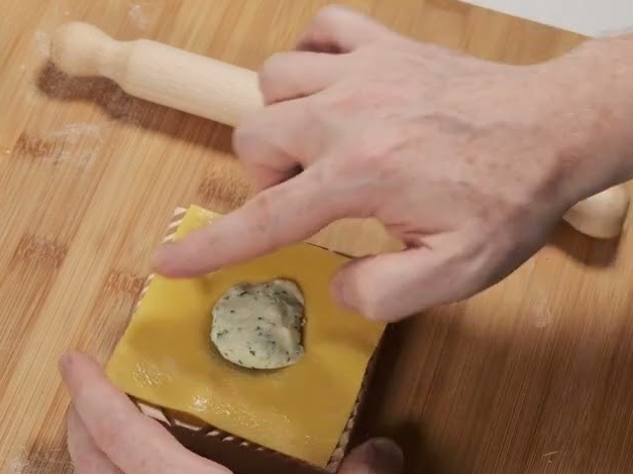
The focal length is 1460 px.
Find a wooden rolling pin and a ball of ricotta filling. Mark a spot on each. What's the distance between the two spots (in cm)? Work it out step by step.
Wooden rolling pin: pixel (231, 96), depth ≈ 67.7 cm
Ball of ricotta filling: pixel (260, 325), depth ≈ 60.9 cm
Difference in the image plane ≈ 10.8 cm
Depth difference = 67.7 - 60.9 = 6.8 cm
Distance = sqrt(difference in the image plane^2 + depth difference^2) = sqrt(10.8^2 + 6.8^2) = 12.8 cm
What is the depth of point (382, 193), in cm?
55.7
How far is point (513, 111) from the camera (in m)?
0.553
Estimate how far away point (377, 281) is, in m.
0.557
